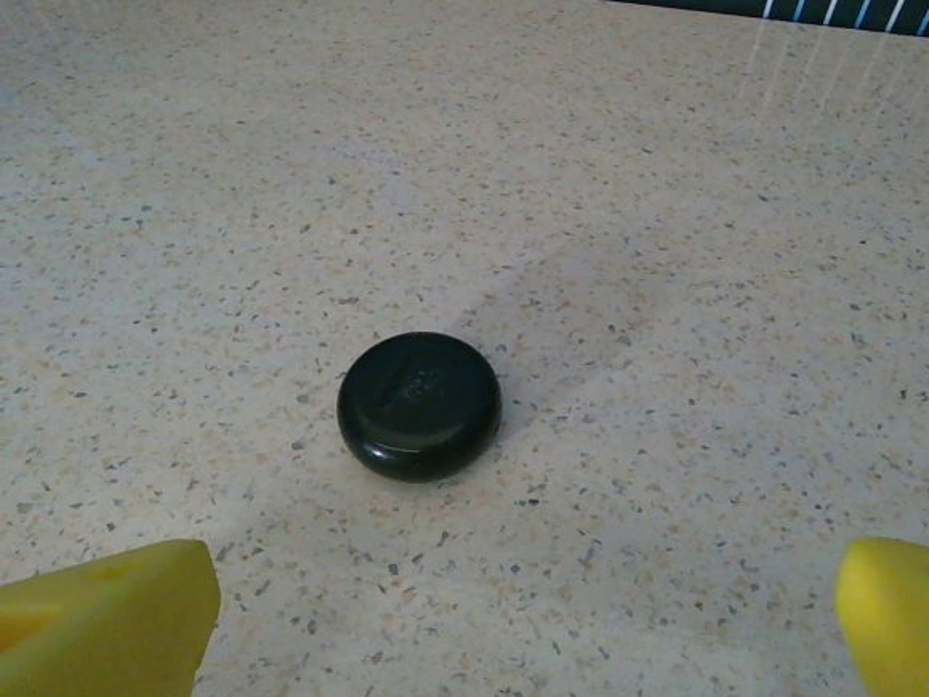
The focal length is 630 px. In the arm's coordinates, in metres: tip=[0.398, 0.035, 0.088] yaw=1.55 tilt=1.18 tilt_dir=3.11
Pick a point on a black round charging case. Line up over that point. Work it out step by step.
Black round charging case: at (420, 406)
Spot straight below the gripper: (513, 691)
Gap right in the image ~ -0.027 m
Gap up in the image ~ 0.069 m
Image right, in the arm's axes = (cos(yaw), sin(yaw)) = (cos(1.55), sin(1.55)) = (0.021, 1.000)
Image up, in the arm's axes = (-sin(yaw), cos(yaw)) = (-1.000, 0.021)
Move = gap right * image right + gap up * image up = -0.027 * (0.021, 1.000) + 0.069 * (-1.000, 0.021) = (-0.070, -0.026) m
Target = tip + move = (0.398, 0.035) + (-0.070, -0.026) = (0.328, 0.009) m
Length of the move = sqrt((-0.070)**2 + (-0.026)**2) = 0.075 m
Lined up before the move (within 0.02 m)? 0.075 >= 0.02, so no
